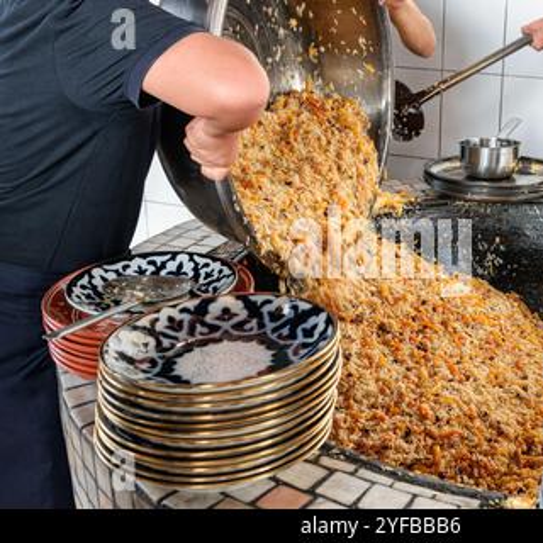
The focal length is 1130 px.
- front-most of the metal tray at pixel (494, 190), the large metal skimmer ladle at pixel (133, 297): The large metal skimmer ladle.
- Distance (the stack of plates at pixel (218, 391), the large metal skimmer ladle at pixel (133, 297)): 0.41 m.
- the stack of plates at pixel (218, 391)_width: 0.35 m.
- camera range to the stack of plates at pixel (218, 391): 1.51 m.
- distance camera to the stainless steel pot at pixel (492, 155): 2.70 m.
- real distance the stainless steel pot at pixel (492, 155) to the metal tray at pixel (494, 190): 0.11 m.
